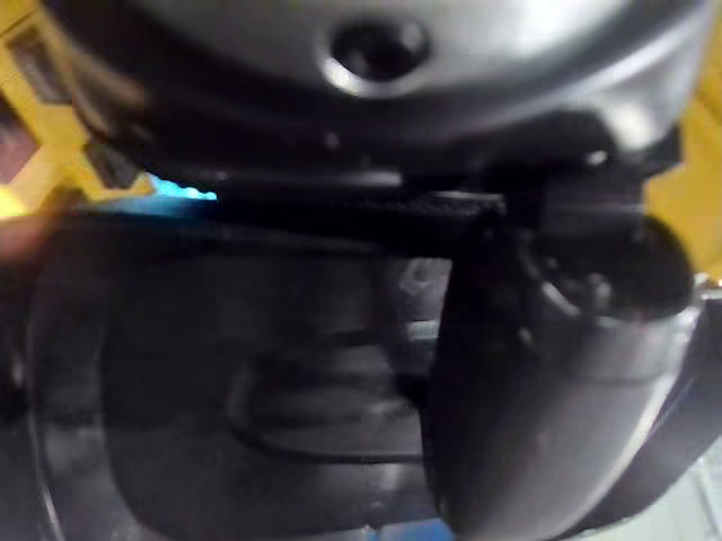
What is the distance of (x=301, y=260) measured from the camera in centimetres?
7.5

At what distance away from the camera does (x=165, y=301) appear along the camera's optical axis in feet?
0.253

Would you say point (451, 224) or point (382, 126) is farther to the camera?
point (451, 224)

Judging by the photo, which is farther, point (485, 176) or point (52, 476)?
point (52, 476)

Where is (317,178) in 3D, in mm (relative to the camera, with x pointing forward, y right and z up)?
(46, -8, 15)

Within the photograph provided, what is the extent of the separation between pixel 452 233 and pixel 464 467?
45mm

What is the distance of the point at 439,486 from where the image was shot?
71 mm

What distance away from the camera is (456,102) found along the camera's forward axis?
0.039 m

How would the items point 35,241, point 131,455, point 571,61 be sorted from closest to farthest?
point 571,61 → point 35,241 → point 131,455

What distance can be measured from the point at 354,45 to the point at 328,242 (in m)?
0.040

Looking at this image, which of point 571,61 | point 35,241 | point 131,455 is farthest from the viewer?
point 131,455

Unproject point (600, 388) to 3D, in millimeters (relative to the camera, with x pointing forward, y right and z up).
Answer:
(43, 28, -13)

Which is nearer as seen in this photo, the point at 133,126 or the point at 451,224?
the point at 133,126

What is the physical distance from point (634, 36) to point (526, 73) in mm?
11

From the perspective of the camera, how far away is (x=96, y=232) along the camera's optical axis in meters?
0.068

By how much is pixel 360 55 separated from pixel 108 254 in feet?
0.221

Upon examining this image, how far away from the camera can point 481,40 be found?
35 mm

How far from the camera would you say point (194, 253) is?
0.073m

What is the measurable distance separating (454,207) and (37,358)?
0.319 ft

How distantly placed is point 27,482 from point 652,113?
0.463ft

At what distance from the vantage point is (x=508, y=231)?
0.047m

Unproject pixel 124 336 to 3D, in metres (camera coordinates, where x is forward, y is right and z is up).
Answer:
(0.080, -0.060, -0.011)

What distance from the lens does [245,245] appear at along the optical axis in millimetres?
72
